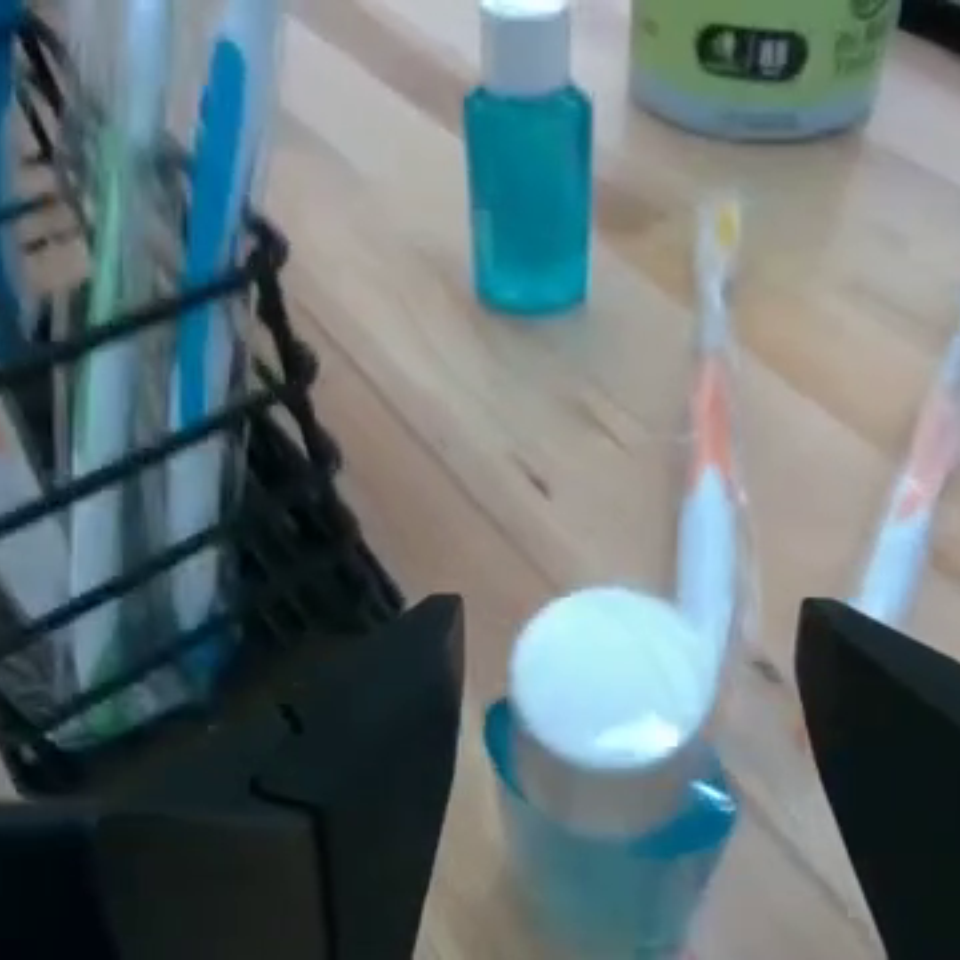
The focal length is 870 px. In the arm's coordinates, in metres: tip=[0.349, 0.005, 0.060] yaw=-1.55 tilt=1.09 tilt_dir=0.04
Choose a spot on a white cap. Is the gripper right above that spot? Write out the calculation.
White cap: at (606, 734)
Where the gripper would land: (631, 630)
Offset right in the image ≈ -0.003 m
Offset up in the image ≈ -0.015 m
Image right, in the arm's axes = (cos(yaw), sin(yaw)) = (cos(-1.55), sin(-1.55)) = (0.021, -1.000)
Image up, in the arm's axes = (-sin(yaw), cos(yaw)) = (1.000, 0.021)
Move = offset right × image right + offset up × image up = -0.003 × (0.021, -1.000) + (-0.015) × (1.000, 0.021) = (-0.015, 0.003) m
Target = tip + move = (0.349, 0.005) + (-0.015, 0.003) = (0.334, 0.008) m
Distance to move = √((-0.015)² + 0.003²) = 0.015 m
Lined up (within 0.02 m)? 0.015 < 0.02, so yes
